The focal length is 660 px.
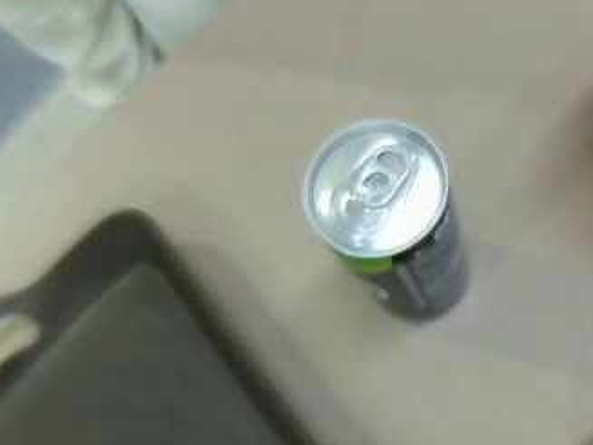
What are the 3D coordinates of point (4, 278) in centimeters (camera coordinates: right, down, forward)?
(-17.1, 3.0, 35.8)

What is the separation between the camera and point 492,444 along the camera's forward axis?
0.925 feet

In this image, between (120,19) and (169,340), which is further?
(120,19)

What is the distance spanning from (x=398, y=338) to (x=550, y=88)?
0.158 metres

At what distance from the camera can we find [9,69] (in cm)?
161.0

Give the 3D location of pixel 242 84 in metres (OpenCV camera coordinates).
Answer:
(-0.031, -0.077, 0.364)

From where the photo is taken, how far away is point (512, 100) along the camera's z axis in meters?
0.333

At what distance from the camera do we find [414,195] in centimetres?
19.3

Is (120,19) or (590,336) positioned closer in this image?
(590,336)

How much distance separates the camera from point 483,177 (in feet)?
1.058

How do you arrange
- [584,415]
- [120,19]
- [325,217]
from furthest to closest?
[120,19]
[584,415]
[325,217]

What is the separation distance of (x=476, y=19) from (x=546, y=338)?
0.182 meters

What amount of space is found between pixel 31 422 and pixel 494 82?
31.1 cm

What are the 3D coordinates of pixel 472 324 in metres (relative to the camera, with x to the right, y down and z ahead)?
(0.083, 0.048, 0.300)

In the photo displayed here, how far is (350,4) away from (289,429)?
9.28 inches

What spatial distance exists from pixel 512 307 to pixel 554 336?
0.025 m

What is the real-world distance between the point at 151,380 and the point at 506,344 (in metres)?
0.176

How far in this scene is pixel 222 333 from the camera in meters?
0.313

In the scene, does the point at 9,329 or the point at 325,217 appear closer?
the point at 325,217

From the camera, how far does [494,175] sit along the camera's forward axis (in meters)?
0.322

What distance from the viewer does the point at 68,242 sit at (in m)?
0.355

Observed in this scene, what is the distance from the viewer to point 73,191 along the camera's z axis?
365 millimetres

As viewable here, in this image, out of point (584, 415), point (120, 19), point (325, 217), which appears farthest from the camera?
point (120, 19)
